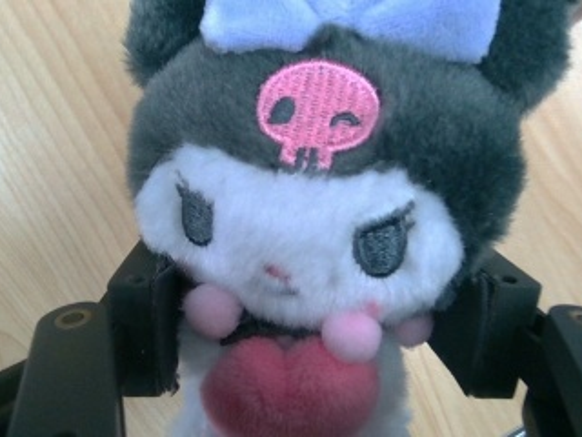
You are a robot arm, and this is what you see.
The image puts pixel (357,355) at a depth of 7 centimetres.
The estimated depth of pixel (244,75) from the camera is 6 centimetres.
The distance between the lens and the plush toy at (310,226) is 7 centimetres.
Seen from the camera, pixel (280,28) lies at a depth of 6 centimetres.
Looking through the camera, pixel (202,201) is about 7 centimetres away.
The distance from the camera to pixel (401,48) is 6 centimetres.
Measured from the camera, pixel (370,162) is 7 centimetres away.
